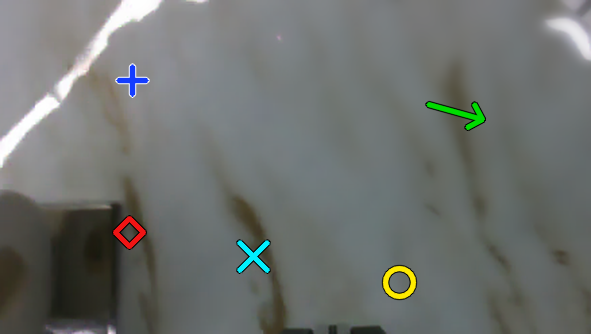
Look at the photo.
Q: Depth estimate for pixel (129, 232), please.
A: ~39.2 cm.
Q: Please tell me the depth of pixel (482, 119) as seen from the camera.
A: ~34.6 cm.
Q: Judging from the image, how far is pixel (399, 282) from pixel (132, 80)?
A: ~20.9 cm.
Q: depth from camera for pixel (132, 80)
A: ~39.8 cm.
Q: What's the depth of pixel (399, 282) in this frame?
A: ~35.2 cm.
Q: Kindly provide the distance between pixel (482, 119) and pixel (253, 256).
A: ~15.8 cm.
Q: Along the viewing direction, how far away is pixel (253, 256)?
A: ~37.3 cm.
